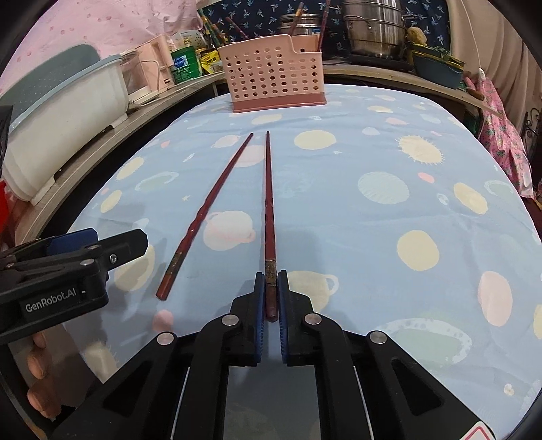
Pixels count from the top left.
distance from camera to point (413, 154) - 196 mm
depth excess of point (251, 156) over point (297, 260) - 97 mm
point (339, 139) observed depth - 233 mm
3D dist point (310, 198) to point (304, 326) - 121 mm
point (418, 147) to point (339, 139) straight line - 106 mm
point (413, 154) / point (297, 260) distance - 194 mm
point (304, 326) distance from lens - 72 mm
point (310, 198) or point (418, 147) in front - point (310, 198)
